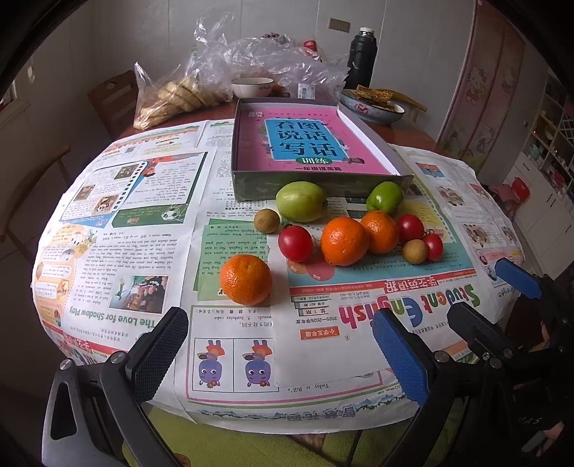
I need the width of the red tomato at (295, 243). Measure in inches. About 1.3 inches
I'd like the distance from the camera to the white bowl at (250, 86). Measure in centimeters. About 43.3 centimeters
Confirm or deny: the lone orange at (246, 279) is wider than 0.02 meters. Yep
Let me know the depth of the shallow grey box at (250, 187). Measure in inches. About 9.0 inches
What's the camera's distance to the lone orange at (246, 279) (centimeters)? About 15.3 centimeters
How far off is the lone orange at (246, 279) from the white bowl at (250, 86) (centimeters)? About 50.0 centimeters
